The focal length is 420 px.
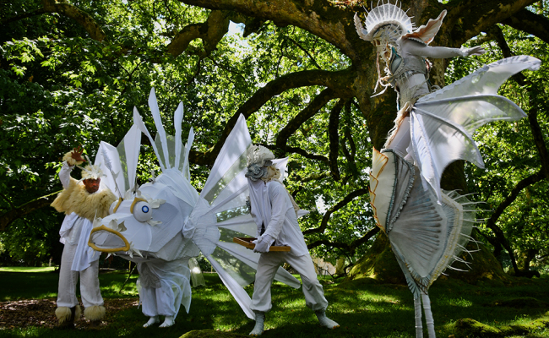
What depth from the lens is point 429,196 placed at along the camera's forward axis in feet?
10.5

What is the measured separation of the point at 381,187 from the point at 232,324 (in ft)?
9.68

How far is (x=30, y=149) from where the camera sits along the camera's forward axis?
335 inches

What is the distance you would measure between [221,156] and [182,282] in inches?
69.8

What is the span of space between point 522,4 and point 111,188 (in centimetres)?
790

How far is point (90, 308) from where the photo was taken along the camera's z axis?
527 centimetres

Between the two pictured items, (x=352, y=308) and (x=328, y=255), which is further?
(x=328, y=255)

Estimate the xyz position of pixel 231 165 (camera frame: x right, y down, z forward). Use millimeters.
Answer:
(-601, -52, 5746)

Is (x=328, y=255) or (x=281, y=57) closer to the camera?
(x=281, y=57)

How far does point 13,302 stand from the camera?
8539mm

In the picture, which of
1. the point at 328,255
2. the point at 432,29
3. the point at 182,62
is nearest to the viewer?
the point at 432,29

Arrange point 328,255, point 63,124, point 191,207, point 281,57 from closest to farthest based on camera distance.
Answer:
point 191,207
point 63,124
point 281,57
point 328,255

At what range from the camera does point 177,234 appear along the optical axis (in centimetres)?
523

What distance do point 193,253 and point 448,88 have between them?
375cm

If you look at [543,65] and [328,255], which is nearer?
[543,65]

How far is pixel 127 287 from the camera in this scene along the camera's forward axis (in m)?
11.2

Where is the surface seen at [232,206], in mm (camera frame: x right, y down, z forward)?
(-570, 513, 5676)

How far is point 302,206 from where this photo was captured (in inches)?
574

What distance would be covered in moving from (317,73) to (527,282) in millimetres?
5866

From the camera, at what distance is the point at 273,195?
4.65 metres

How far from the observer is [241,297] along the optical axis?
17.1ft

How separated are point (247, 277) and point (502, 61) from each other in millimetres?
3993

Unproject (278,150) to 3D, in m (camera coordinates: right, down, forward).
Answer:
(0.10, -0.46, 10.52)
